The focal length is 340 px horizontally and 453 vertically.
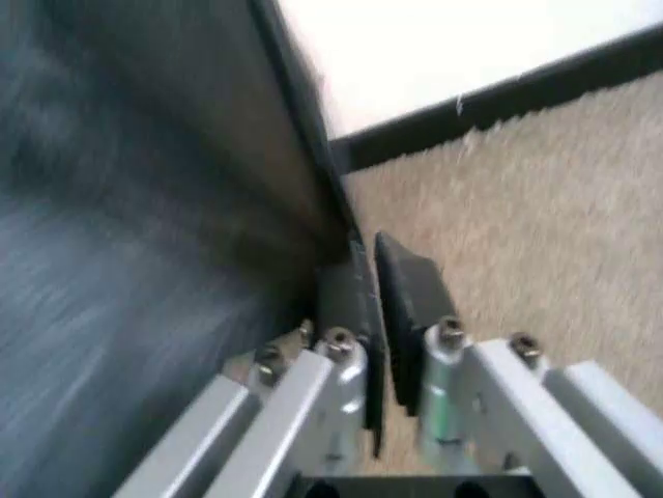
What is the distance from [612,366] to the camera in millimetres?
313
